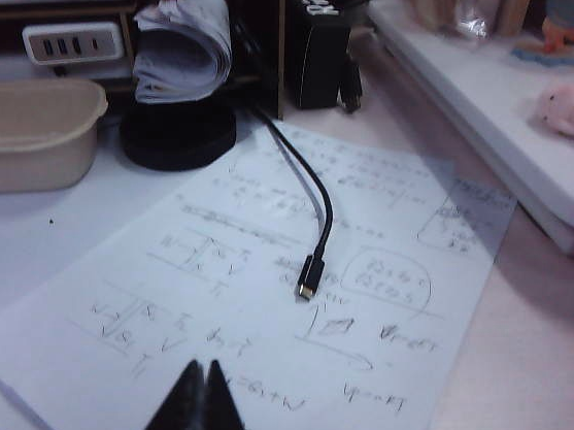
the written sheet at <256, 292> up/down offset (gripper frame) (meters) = 0.112 down
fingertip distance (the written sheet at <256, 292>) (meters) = 0.178
